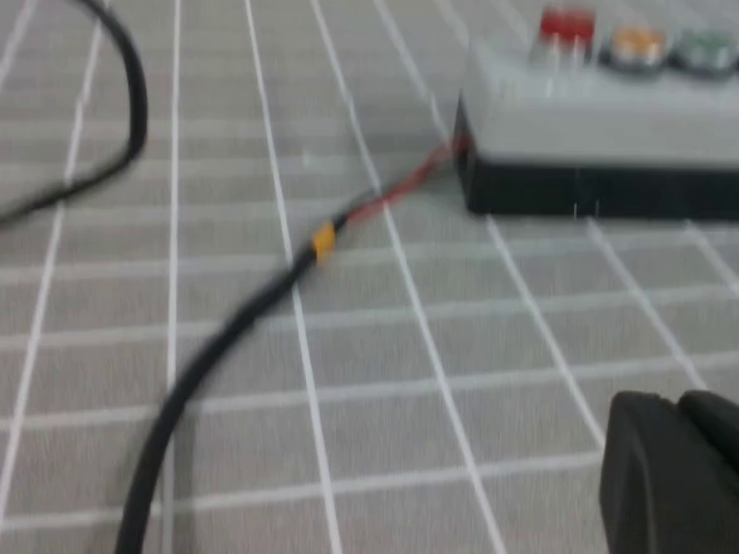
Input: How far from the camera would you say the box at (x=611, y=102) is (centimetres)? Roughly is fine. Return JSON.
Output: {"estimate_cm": 33}
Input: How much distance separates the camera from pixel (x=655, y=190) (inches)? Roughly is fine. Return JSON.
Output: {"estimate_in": 14}
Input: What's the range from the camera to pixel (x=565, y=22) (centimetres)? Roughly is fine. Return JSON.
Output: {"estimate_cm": 34}
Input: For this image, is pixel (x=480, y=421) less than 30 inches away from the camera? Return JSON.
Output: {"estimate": true}
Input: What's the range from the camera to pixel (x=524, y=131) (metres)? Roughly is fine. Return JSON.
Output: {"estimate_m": 0.33}
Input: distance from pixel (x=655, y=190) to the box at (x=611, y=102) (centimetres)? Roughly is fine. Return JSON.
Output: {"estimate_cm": 5}
